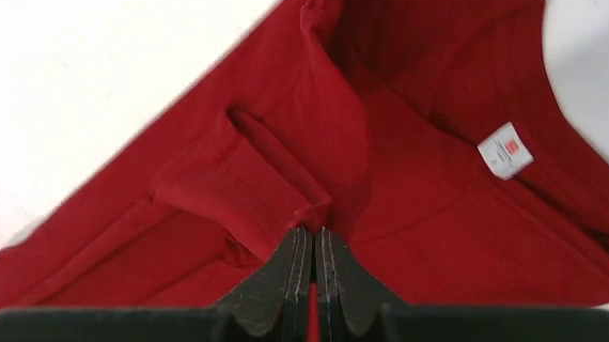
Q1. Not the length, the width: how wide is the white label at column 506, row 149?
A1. 23 millimetres

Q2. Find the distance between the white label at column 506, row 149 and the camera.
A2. 248 millimetres

